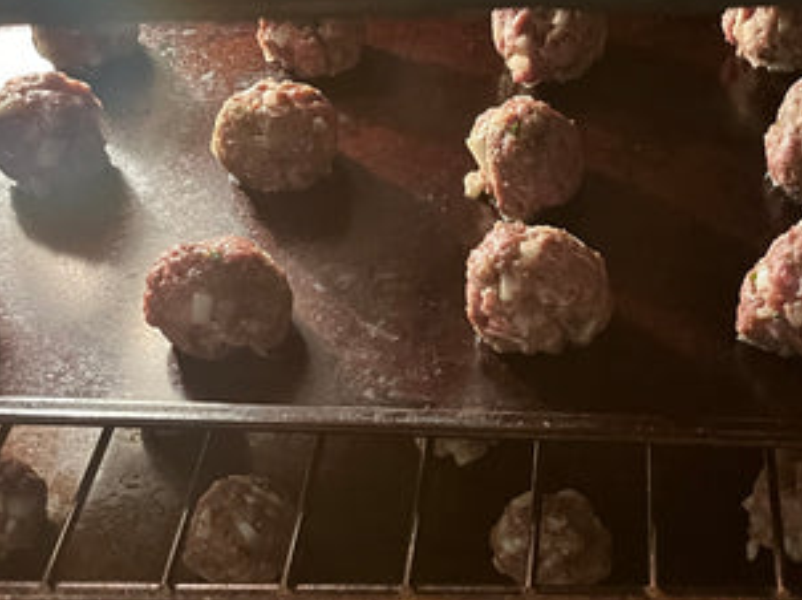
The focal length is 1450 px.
Question: Tell me how wide the raw meatball @ 535,290 is. [m]
Answer: 0.045 m

Question: Estimate how far from the lens the raw meatball @ 535,290 is. [m]
Answer: 0.444 m

